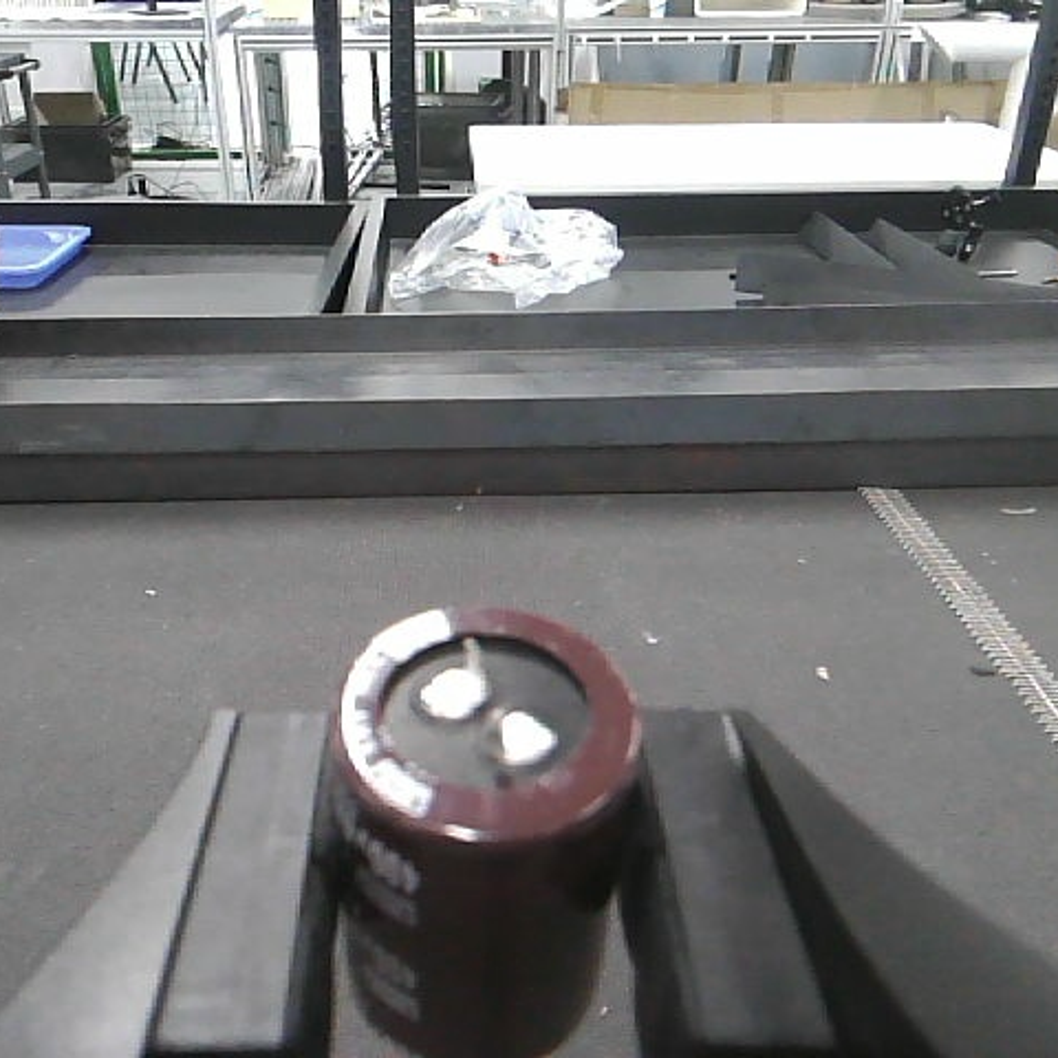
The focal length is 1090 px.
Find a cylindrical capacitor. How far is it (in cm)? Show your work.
Location: (483, 743)
Edges: (340, 833), (622, 833)
Size in pixels = 622 - 340 = 282 px
Actual size: about 2.5 cm
Distance = focal length * actual size / size in pixels = 1090 * 2.5 / 282 = 9.7 cm
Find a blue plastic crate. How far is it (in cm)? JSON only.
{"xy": [31, 252], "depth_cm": 160.4}
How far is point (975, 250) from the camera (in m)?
1.65
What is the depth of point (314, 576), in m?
0.70
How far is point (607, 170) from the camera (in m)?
1.97
